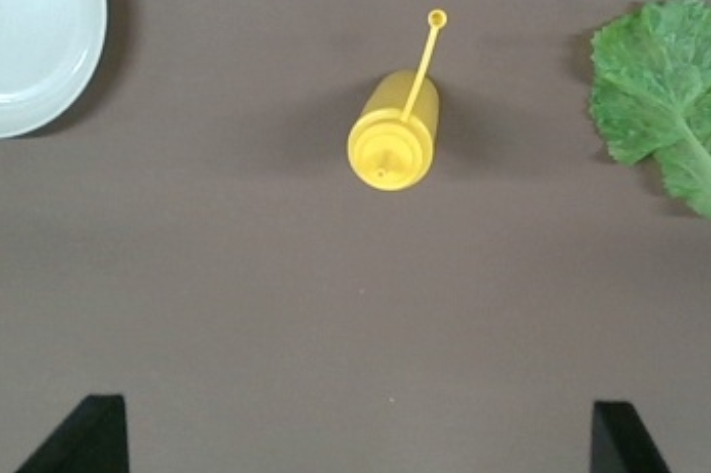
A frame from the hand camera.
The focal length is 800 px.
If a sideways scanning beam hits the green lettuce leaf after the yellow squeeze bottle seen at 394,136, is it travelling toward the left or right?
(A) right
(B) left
(A) right
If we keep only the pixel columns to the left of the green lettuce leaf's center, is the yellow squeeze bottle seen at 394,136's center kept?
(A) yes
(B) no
(A) yes
